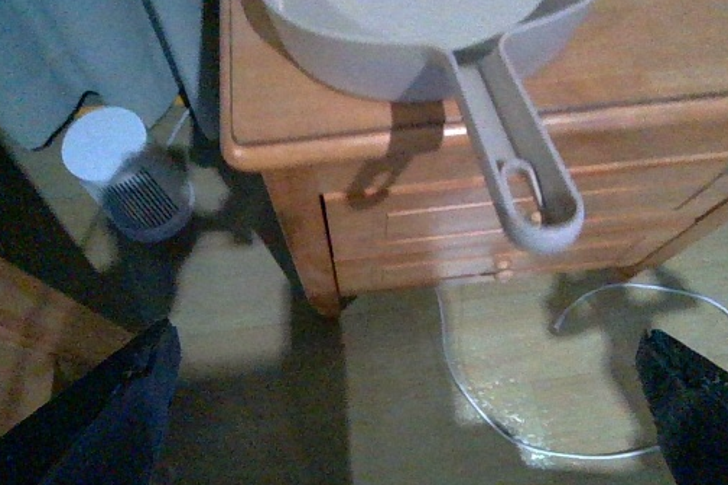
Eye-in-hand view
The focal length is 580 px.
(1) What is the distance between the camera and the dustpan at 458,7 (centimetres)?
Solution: The camera is 38.6 centimetres from the dustpan at 458,7.
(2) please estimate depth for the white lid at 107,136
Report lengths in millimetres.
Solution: I'd say 741 millimetres.
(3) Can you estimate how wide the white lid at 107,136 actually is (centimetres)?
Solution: It measures about 10.8 centimetres.
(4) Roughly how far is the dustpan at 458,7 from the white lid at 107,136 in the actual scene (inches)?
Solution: Best guess: 20.8 inches.
